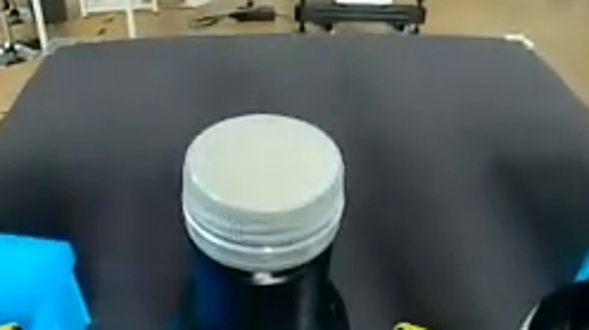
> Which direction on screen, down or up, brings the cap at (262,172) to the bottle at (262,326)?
down
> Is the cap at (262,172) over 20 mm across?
yes
